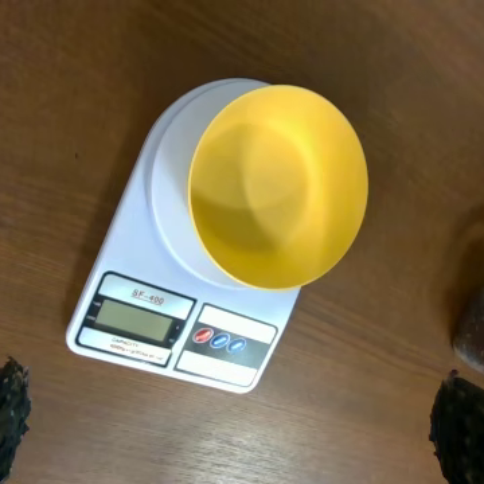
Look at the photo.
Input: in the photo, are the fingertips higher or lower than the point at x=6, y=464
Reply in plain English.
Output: The fingertips are higher in the photo.
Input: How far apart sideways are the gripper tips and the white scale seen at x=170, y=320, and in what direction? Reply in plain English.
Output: Compared with the fingertips, the white scale sits off to the side by 4.7 centimetres to the left.
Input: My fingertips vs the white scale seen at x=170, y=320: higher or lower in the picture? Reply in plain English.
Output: The fingertips are lower in the picture.
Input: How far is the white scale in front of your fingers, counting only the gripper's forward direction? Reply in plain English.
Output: Depth-wise, along the approach, the white scale lies in front of the fingers by 18.2 centimetres.
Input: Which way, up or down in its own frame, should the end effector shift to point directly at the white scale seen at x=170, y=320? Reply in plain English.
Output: In the gripper's own frame, pointing straight at the white scale seen at x=170, y=320 requires the gripper to move down.
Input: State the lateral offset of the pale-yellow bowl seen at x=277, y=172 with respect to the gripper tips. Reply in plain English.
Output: The left-right offset of the pale-yellow bowl with respect to the end effector is 2.8 centimetres to the right.
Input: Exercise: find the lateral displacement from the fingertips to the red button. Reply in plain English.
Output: Laterally, the red button lies away from the gripper tips by 2.5 centimetres to the left.
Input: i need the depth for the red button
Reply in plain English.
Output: In this image, the depth of the red button is roughly 32.1 centimetres.
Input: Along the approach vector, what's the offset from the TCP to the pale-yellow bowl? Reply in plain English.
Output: Looking down the gripper's axis, the fingertips are behind the pale-yellow bowl by 22.1 centimetres.
